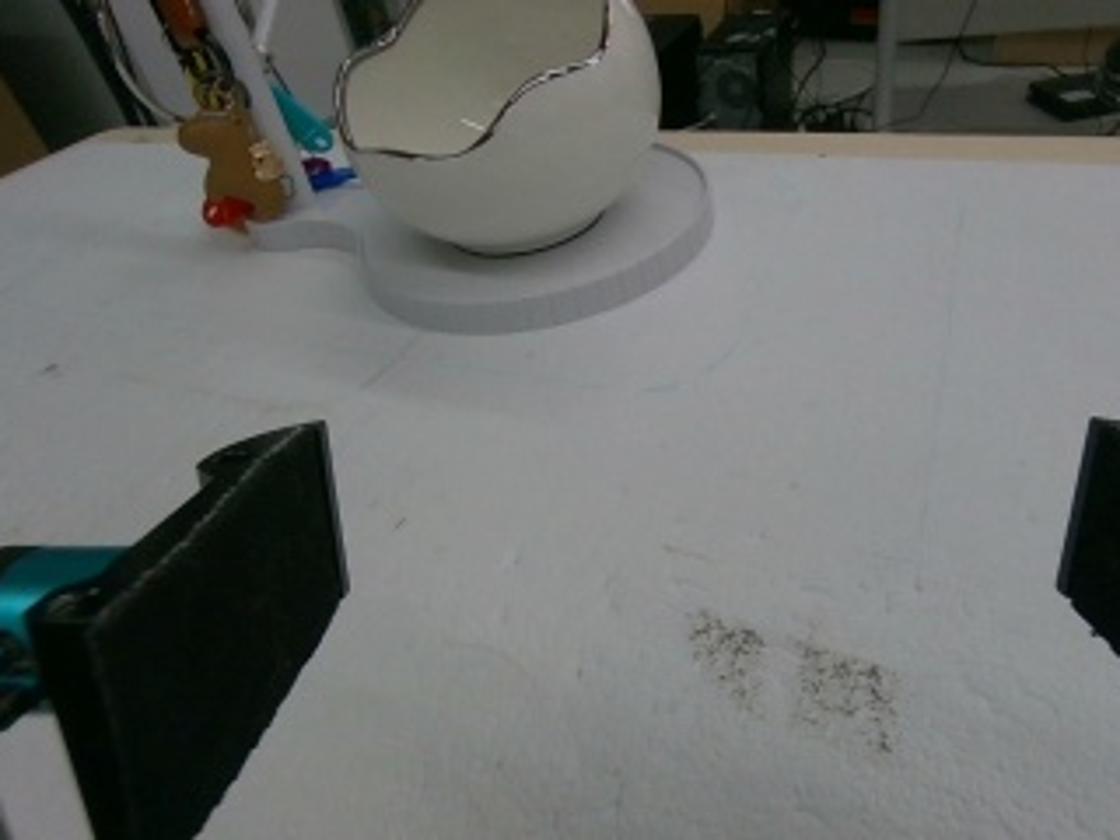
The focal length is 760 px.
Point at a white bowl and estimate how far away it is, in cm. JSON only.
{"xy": [498, 61], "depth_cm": 35.2}
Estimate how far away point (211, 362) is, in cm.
32.5
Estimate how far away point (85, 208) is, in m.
0.495
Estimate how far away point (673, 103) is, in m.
1.708
